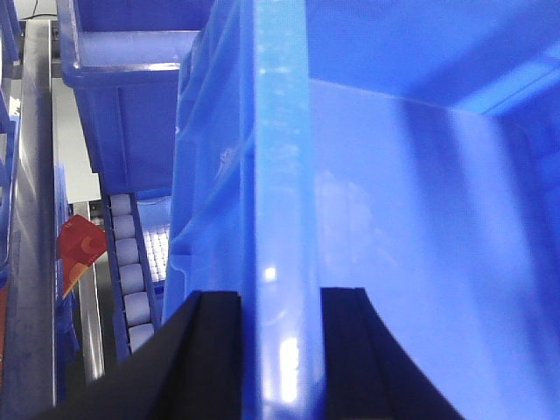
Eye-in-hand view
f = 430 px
Input: Estimate how far the rollers at pixel column 127, row 263 lies from the spot at column 247, row 97 in the physical scene. Measure in centimetres.
Output: 43.7 centimeters
Input: Estimate how far the spot at column 111, row 381 lies from the spot at column 473, row 394 in the physical scene. Measure in centimetres.
Output: 28.2 centimeters
Input: Estimate how far the spot at column 238, row 201 lies from the spot at column 460, row 100 in the physical scene. Measure in centimetres.
Output: 28.9 centimeters
Input: Estimate how far the spot at column 407, row 19 lies from the spot at column 226, row 209 in the physical scene. Measure in centimetres.
Output: 19.8 centimeters
Input: Distance of the rollers at pixel column 127, row 263 from camera < 92 centimeters?
Output: yes
